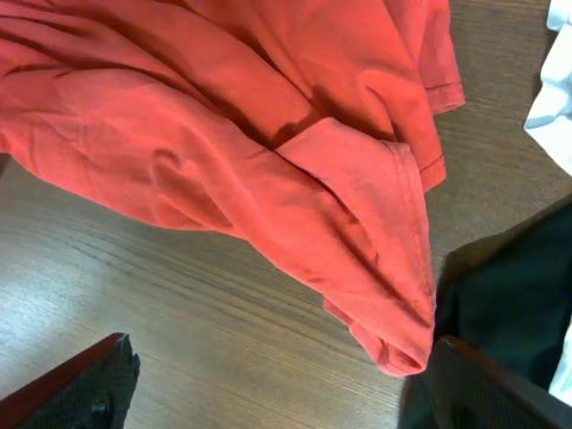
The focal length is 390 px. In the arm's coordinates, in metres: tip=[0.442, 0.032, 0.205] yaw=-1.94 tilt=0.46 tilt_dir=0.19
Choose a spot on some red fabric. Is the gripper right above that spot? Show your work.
Red fabric: pixel (217, 113)
Going straight down, the gripper lands at: (344, 261)
Error right in the image ≈ -0.094 m
Error up in the image ≈ 0.099 m
Image right, in the arm's axes = (cos(yaw), sin(yaw)) = (cos(-1.94), sin(-1.94)) = (-0.361, -0.933)
Image up, in the arm's axes = (-sin(yaw), cos(yaw)) = (0.933, -0.361)
Move = error right × image right + error up × image up = -0.094 × (-0.361, -0.933) + 0.099 × (0.933, -0.361) = (0.126, 0.052) m
Goal = tip + move = (0.442, 0.032) + (0.126, 0.052) = (0.568, 0.084) m
Length of the move = √(0.126² + 0.052²) = 0.136 m
Lined up (within 0.02 m)? 0.136 ≥ 0.02, so no
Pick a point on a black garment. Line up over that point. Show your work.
Black garment: pixel (505, 308)
Going straight down, the gripper lands at: (344, 261)
Error right in the image ≈ 0.105 m
Error up in the image ≈ -0.035 m
Image right, in the arm's axes = (cos(yaw), sin(yaw)) = (cos(-1.94), sin(-1.94)) = (-0.361, -0.933)
Image up, in the arm's axes = (-sin(yaw), cos(yaw)) = (0.933, -0.361)
Move = error right × image right + error up × image up = 0.105 × (-0.361, -0.933) + (-0.035) × (0.933, -0.361) = (-0.071, -0.085) m
Goal = tip + move = (0.442, 0.032) + (-0.071, -0.085) = (0.371, -0.053) m
Length of the move = √((-0.071)² + (-0.085)²) = 0.111 m
Lined up before moving (within 0.02 m)? 0.111 ≥ 0.02, so no
